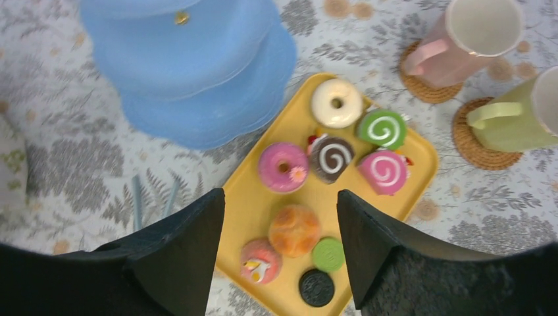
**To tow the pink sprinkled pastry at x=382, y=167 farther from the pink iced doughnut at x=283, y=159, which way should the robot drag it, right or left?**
right

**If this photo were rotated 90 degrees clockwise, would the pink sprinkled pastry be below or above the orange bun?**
below

